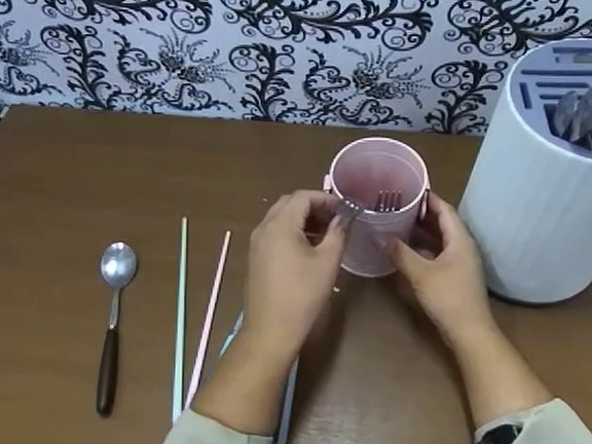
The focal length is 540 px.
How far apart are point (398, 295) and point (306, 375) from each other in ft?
0.424

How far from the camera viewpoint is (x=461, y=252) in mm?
485

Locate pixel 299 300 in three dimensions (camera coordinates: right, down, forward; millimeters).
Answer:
(3, 60, 407)

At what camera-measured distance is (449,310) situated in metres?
0.464

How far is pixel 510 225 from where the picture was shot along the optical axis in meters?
0.476

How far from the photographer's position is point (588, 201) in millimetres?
407

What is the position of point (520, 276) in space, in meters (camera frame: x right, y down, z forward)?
(0.216, 0.052, 0.504)

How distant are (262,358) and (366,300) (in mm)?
193

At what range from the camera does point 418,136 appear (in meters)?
0.710

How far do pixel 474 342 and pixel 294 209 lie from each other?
7.60 inches

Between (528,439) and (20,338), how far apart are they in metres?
0.484

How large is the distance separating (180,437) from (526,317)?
14.38 inches

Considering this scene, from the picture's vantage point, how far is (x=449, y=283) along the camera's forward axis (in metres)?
0.471

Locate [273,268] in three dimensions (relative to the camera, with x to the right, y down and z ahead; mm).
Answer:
(-17, 37, 413)

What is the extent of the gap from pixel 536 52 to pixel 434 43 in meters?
0.154

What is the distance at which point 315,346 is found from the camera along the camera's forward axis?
0.536 meters

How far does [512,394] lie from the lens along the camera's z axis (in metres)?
0.425

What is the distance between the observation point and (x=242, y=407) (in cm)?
38.0
